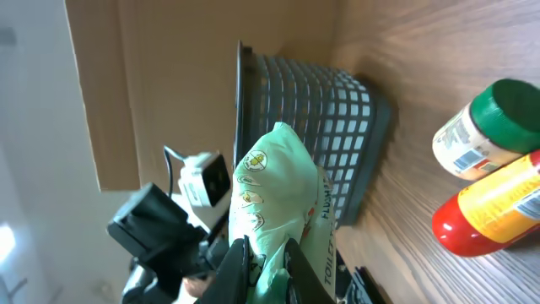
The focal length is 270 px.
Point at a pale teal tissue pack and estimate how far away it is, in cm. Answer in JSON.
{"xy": [282, 208], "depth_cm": 10.9}
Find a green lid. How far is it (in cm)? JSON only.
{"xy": [504, 108], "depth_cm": 22.4}
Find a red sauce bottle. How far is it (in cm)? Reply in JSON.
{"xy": [488, 215], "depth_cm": 24.1}
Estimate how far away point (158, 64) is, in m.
0.810
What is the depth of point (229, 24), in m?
0.777
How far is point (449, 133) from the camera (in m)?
0.271
